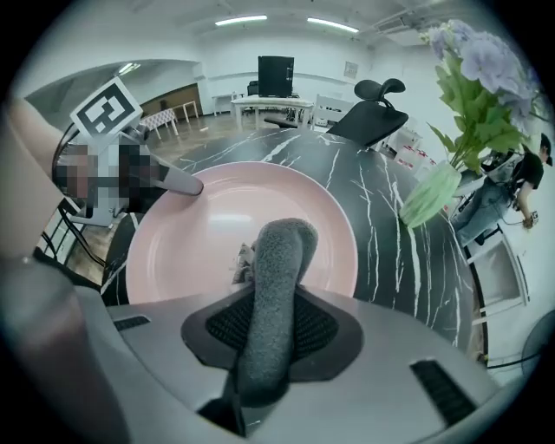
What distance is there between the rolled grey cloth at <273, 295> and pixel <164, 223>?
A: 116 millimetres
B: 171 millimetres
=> B
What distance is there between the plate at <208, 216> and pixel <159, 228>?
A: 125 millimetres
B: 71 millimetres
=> B
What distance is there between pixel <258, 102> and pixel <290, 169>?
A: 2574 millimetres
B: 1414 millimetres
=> B
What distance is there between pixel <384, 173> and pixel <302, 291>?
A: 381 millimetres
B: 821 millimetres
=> A
